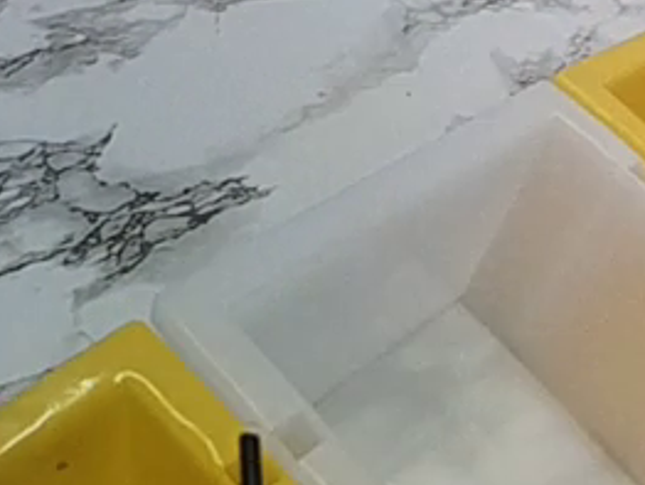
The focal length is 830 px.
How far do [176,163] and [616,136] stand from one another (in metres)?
0.141

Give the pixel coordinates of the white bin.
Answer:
(402, 272)

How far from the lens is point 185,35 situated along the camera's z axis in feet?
1.031

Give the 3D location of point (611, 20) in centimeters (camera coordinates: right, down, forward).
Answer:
(14.1, -11.1, 38.5)

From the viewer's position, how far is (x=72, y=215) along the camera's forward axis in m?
0.249

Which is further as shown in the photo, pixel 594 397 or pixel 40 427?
pixel 594 397

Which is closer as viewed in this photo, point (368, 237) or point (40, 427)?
point (40, 427)

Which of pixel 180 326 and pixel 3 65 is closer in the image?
pixel 180 326

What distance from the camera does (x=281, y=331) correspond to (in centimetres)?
16.1

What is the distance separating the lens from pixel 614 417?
0.725ft

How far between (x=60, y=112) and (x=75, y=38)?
4.3cm

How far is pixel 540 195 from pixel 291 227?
3.17 inches

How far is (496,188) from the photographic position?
0.647ft

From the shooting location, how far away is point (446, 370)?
0.772 ft

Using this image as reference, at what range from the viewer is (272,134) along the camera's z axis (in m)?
0.287

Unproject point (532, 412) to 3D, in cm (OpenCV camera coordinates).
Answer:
(6.1, 4.7, 23.2)

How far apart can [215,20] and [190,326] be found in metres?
0.212

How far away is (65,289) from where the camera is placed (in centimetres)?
23.2
